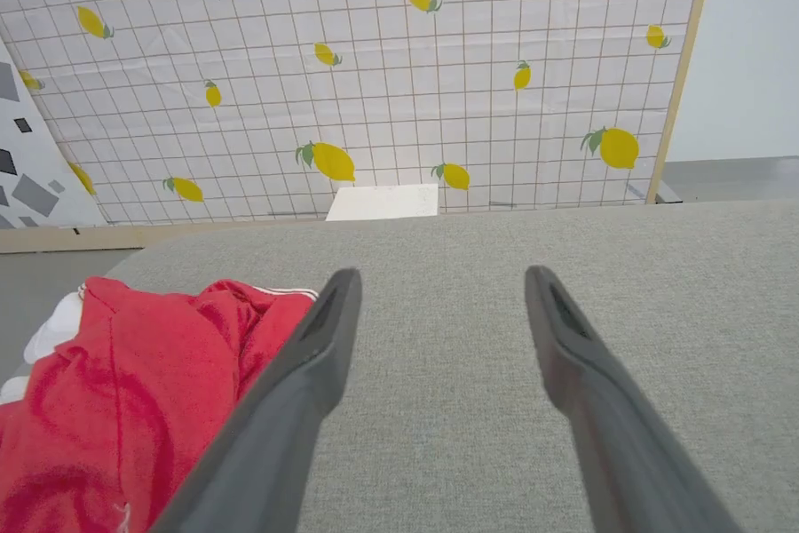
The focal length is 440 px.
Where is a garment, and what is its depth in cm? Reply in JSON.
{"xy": [27, 505], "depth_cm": 16.9}
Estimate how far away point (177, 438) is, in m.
0.19
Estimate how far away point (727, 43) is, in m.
0.93
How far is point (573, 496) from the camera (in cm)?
20.3
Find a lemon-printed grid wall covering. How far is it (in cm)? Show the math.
Pixel: (256, 72)
Edge pixels: (31, 85), (672, 85)
Apparent size = 672 − 31 = 641 px
Physical size ≈ 125.5 cm
Depth = focal length × physical size / apparent size = 440 × 125.5 / 641 = 86.1 cm
